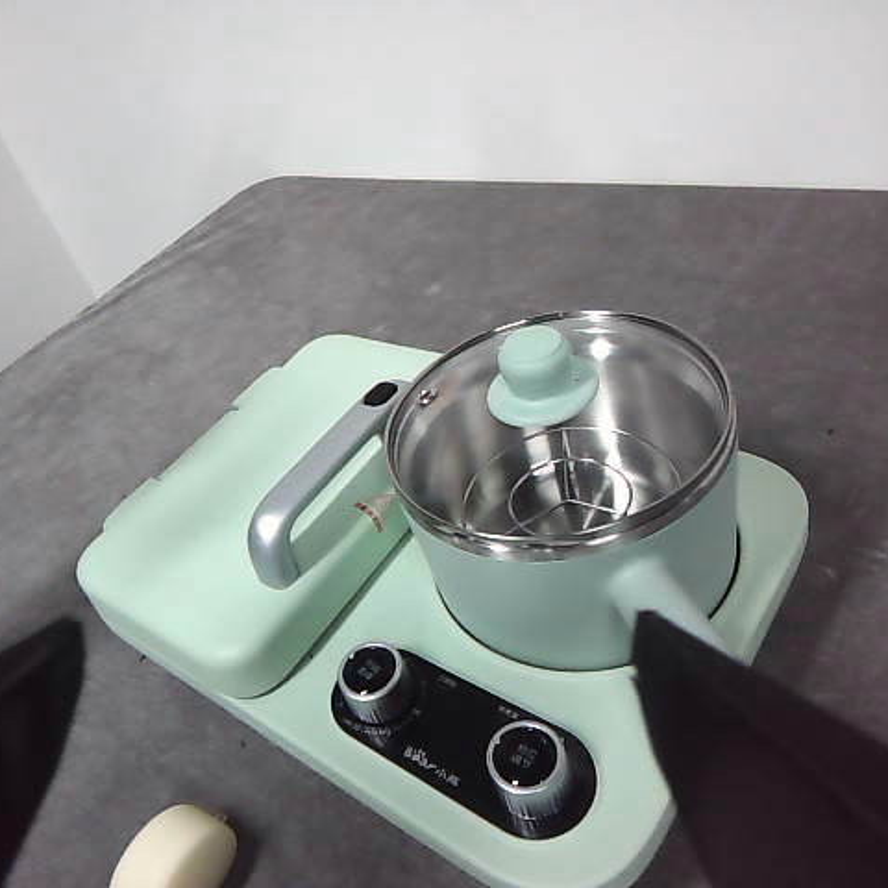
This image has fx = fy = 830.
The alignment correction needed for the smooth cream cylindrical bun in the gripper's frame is 0.082 meters left and 0.251 meters down.
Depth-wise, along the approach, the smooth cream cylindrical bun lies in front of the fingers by 0.195 meters.
